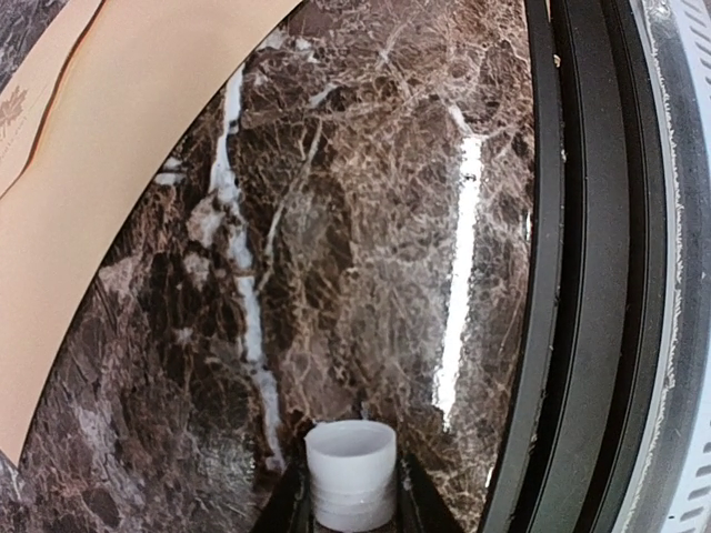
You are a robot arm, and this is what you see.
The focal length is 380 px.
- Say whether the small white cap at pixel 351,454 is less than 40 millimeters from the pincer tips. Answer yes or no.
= yes
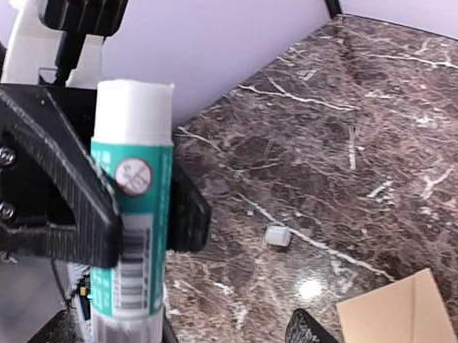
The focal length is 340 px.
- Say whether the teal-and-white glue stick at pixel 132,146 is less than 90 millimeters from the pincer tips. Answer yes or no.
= yes
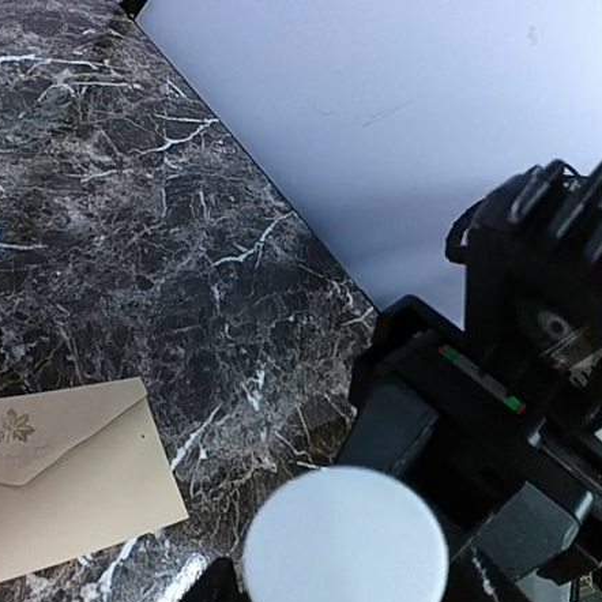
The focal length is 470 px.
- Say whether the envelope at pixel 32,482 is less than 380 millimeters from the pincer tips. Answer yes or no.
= yes
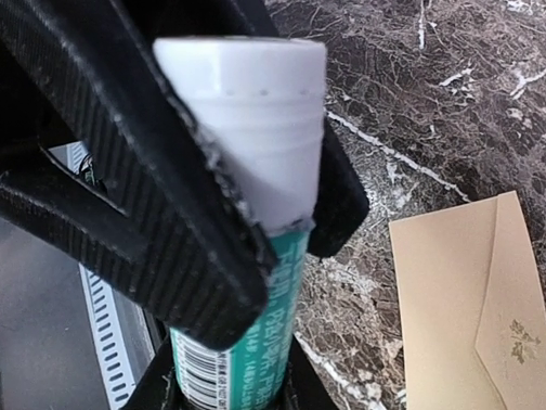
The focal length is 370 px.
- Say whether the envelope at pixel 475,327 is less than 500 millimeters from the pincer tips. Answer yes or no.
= yes
